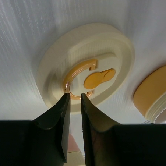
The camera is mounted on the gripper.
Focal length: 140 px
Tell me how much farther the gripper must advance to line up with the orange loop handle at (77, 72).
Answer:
Approx. 13 mm
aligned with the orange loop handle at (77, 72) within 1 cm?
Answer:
No
